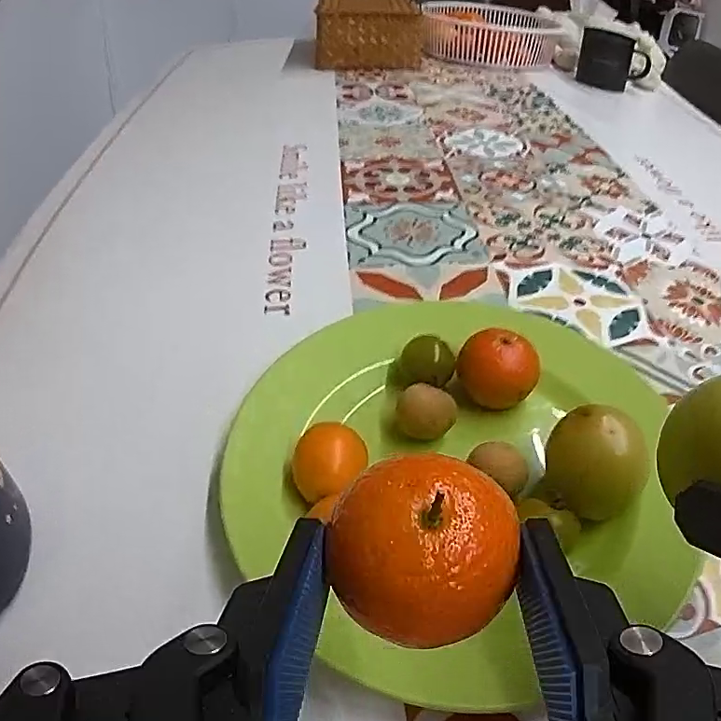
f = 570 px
Not the length, the width: how wide is the big mandarin at column 425, row 538 (meters)? 0.037 m
Is the wicker box at column 363, row 29 nearer the camera than the big mandarin at column 425, row 538, or is it the reverse? the big mandarin
Do you think the pink basket at column 508, row 37 or the green plate at column 332, row 374 is closer to the camera? the green plate
